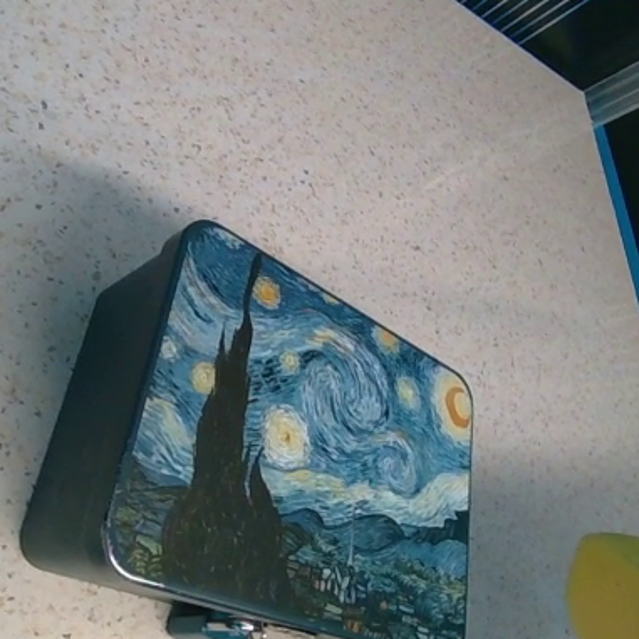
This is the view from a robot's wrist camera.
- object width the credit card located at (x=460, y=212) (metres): Can't see any credit card
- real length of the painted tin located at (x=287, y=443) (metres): 0.181
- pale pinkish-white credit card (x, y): Not in view
